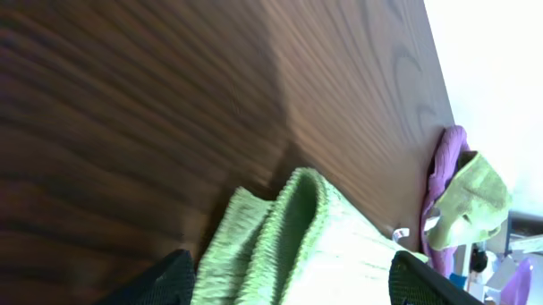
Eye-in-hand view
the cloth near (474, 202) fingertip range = 415 millimetres
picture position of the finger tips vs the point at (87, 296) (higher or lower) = higher
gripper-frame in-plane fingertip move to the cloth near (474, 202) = 265 millimetres right, then 163 millimetres down
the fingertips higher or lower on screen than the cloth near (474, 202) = lower
